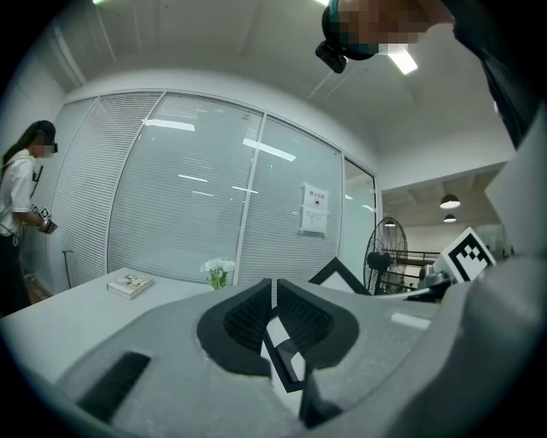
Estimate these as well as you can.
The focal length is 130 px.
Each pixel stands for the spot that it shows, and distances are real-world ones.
What's the as-the-crow-flies distance from the point at (261, 266) to the point at (347, 163)?
About 5.6 feet.
distance camera the point at (365, 125)
About 6.2 feet.
What's the camera depth reading for the point at (347, 163)?
About 5.2 feet.
What distance is there between the point at (293, 155) and the point at (325, 230)?
About 2.7 feet.
Where along the depth axis is the point at (293, 155), counting from the camera?
About 4.0 feet.
Answer this for the image: the point at (261, 266) closer to the camera than the point at (338, 198)? Reply YES or NO.
YES.
